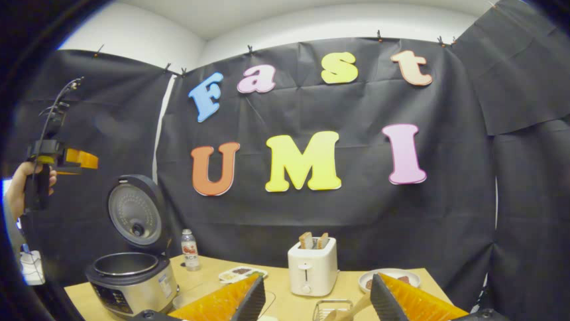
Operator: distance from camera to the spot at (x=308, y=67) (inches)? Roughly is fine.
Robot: 45 inches, roughly.
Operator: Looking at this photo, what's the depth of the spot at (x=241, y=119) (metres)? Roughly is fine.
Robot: It's 1.16 metres away.
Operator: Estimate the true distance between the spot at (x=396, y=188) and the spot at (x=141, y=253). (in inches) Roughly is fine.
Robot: Straight line: 39 inches.
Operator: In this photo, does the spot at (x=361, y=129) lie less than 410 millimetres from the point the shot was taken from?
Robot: No.
